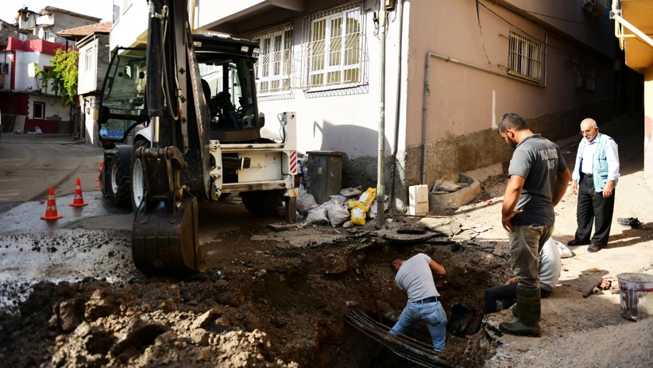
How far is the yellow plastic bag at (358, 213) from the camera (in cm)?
782.0
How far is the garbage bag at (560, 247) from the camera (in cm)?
584.0
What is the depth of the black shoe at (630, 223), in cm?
674.2
